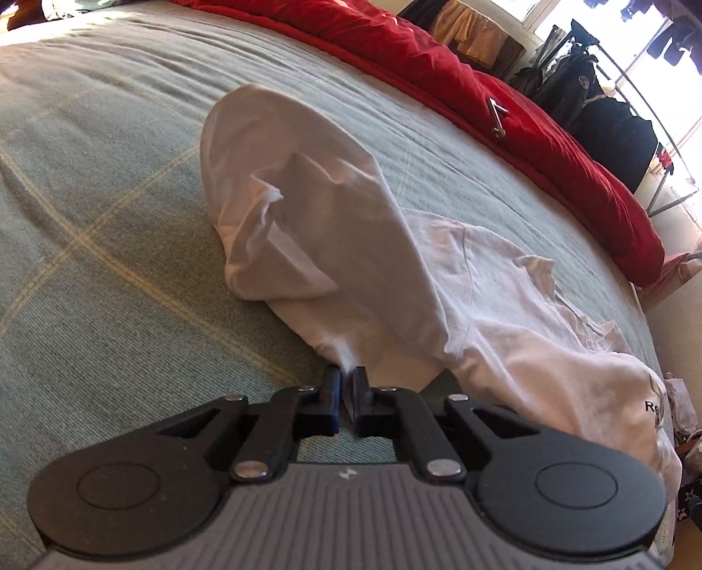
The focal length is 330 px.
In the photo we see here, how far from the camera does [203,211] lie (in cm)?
18.5

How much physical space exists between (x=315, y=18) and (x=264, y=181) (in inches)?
26.00

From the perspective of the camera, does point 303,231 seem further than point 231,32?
No

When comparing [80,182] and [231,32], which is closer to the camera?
[80,182]

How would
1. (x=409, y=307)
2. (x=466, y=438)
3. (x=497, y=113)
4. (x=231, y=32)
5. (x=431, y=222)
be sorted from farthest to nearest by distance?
1. (x=497, y=113)
2. (x=231, y=32)
3. (x=431, y=222)
4. (x=409, y=307)
5. (x=466, y=438)

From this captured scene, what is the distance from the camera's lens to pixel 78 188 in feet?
0.485

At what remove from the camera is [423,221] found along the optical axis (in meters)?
0.284

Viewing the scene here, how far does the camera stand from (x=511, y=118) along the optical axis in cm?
62.6

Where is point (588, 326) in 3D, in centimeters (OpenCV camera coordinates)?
(32.2, 4.1, 35.1)

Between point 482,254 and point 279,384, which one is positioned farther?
point 482,254

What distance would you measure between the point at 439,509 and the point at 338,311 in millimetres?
129

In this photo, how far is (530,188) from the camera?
0.587 metres

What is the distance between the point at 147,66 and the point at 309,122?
0.967 ft

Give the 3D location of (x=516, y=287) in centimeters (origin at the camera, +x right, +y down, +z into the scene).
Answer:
(17.1, -0.8, 30.3)

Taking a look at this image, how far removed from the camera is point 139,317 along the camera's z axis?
0.437ft

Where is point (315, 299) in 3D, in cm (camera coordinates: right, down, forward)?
(-1.6, 0.2, 16.8)

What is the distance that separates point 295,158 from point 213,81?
25.0 cm

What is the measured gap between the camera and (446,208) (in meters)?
0.343

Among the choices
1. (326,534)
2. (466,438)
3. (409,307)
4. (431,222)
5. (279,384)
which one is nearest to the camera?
(326,534)

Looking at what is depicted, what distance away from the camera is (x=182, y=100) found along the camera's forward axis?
0.244 m

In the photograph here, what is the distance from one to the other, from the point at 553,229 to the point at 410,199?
37.4 centimetres

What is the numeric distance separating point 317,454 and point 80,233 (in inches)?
6.86

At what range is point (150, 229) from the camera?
0.160 meters
